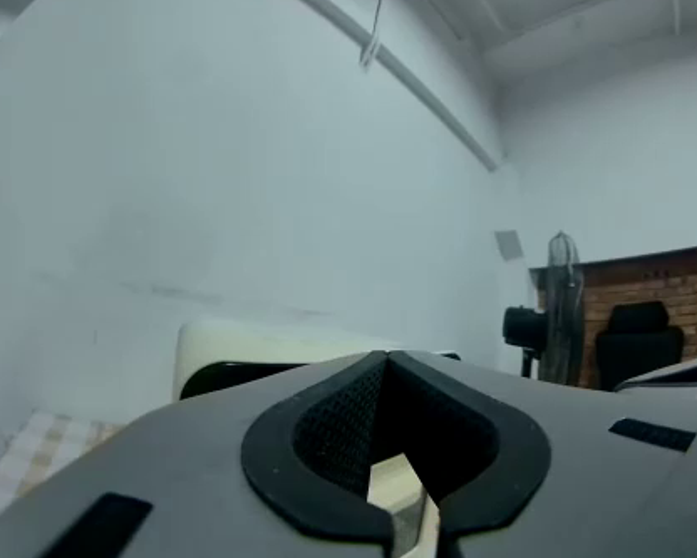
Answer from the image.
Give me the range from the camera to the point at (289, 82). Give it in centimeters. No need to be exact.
61
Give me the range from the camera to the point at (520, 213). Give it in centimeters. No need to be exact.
146
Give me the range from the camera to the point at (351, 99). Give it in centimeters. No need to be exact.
75
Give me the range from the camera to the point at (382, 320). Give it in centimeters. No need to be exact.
86
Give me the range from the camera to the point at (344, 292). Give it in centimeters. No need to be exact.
76
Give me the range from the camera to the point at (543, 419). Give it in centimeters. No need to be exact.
6
